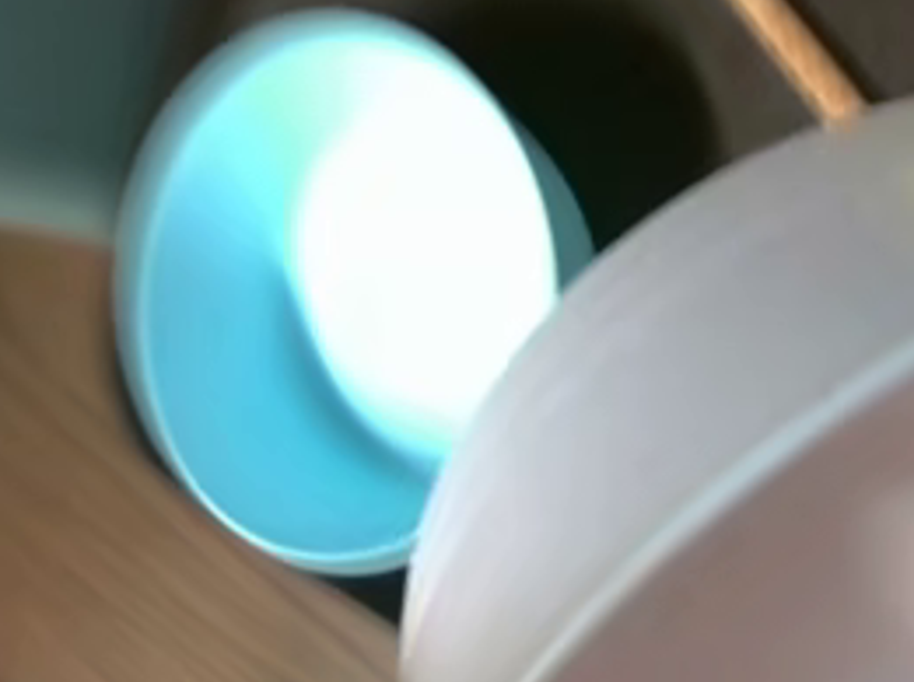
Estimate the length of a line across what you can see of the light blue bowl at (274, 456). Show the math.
True size ≈ 12.1 cm
Opposite edges: (247, 536), (330, 11)
Size in pixels = sqrt((330 - 247)^2 + (536 - 11)^2) = 532 px
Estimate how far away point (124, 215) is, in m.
0.346
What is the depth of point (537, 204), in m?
0.221
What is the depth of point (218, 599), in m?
0.340
